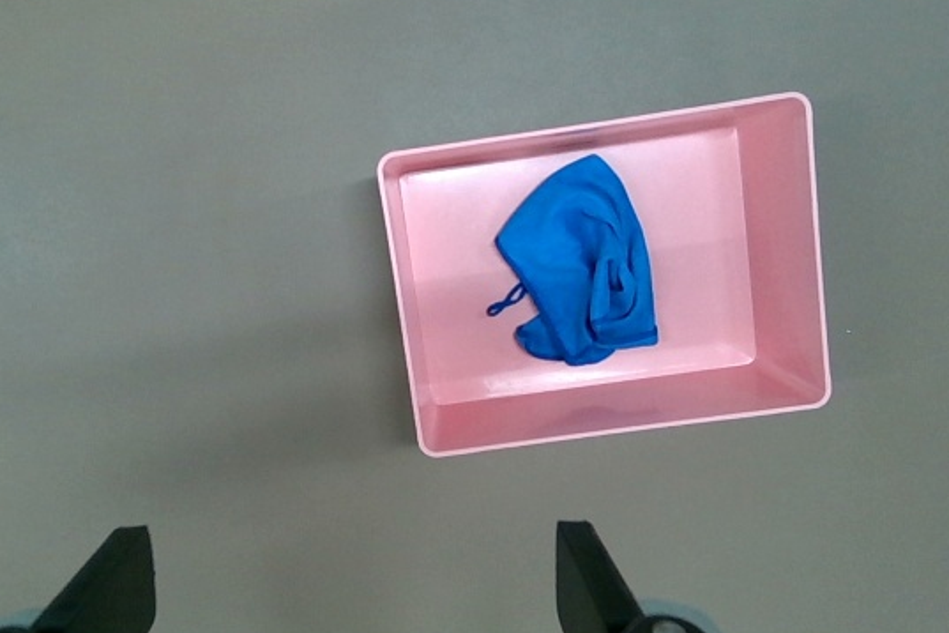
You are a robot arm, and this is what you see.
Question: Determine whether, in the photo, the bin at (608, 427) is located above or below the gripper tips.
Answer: above

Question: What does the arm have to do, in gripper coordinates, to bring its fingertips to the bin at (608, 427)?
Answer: right 7.2 inches / down 3.8 inches / forward 14.8 inches

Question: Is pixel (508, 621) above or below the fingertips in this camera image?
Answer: below

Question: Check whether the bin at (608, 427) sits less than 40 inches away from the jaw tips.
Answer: yes

